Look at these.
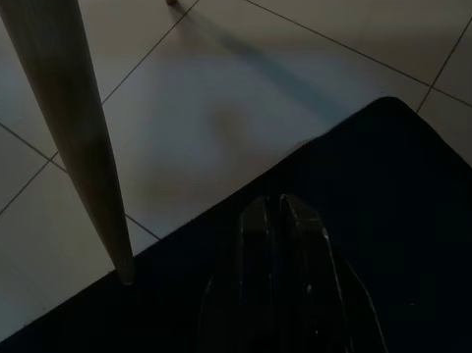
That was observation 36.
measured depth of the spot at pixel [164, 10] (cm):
87.6
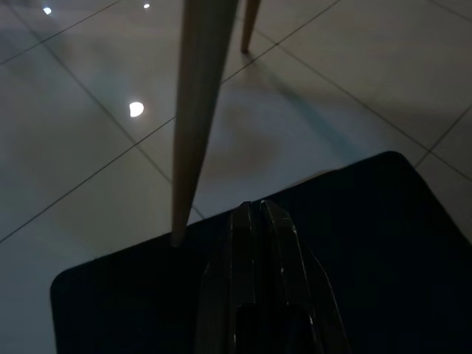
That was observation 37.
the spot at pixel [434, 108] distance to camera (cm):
84.3
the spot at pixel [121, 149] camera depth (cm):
77.3
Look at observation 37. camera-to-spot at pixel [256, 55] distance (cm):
90.1
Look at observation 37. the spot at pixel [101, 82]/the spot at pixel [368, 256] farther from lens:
spot at pixel [101, 82]
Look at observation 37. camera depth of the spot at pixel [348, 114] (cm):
84.0
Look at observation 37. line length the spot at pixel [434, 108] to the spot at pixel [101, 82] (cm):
97.1
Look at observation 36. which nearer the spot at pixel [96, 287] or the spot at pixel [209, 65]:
spot at pixel [96, 287]
